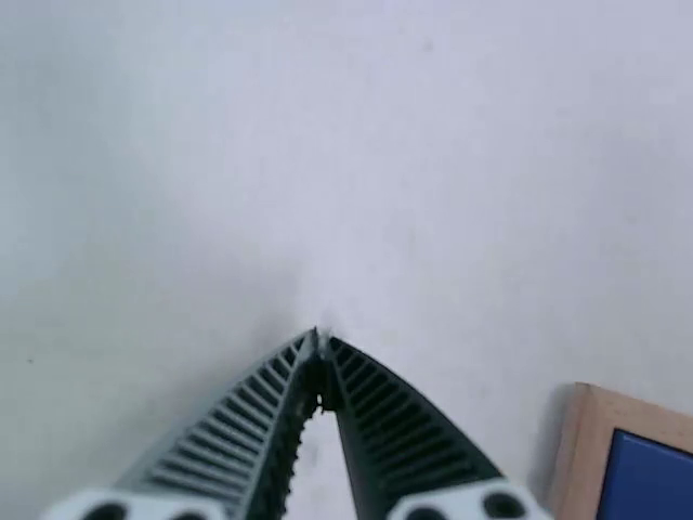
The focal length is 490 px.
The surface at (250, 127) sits 14.3 cm from the camera.
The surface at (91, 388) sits 12.9 cm from the camera.
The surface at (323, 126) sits 14.5 cm from the camera.
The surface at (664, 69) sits 15.7 cm from the camera.
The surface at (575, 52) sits 15.5 cm from the camera.
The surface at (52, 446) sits 12.7 cm from the camera.
